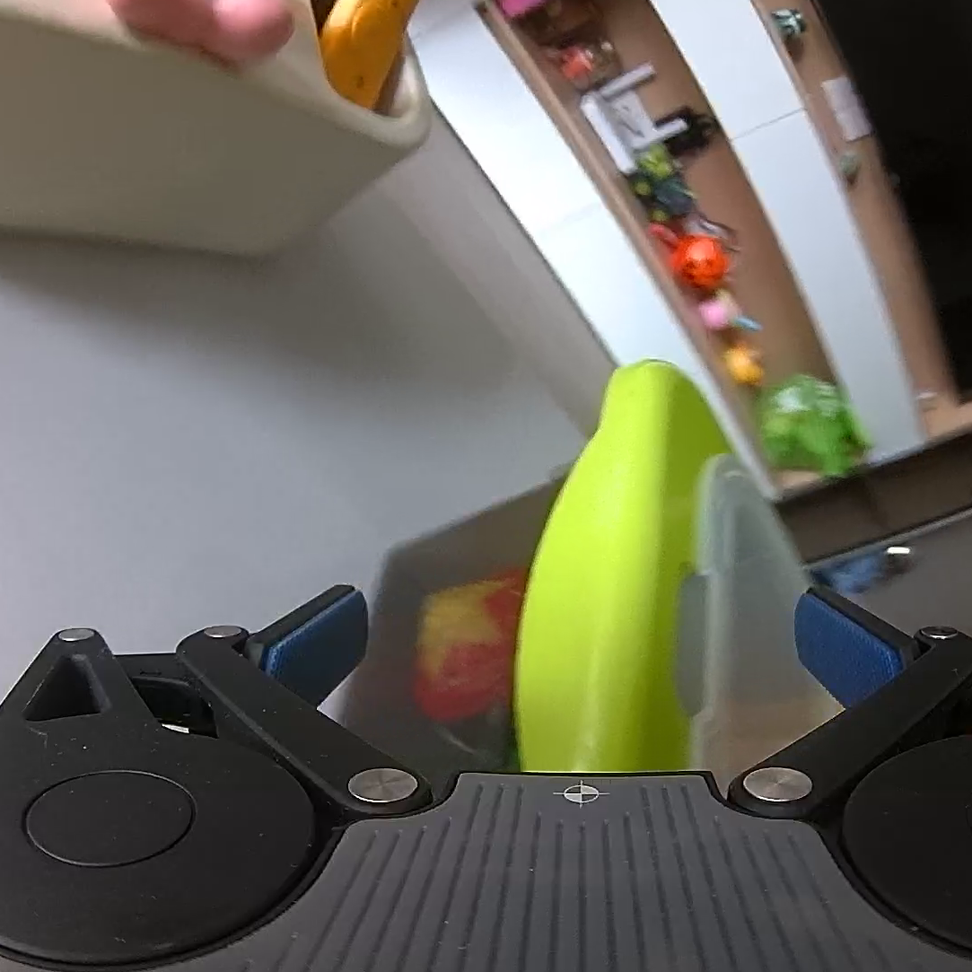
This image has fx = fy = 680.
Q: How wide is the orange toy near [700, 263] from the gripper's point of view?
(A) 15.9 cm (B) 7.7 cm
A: A
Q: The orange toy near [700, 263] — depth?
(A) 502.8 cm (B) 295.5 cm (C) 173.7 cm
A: C
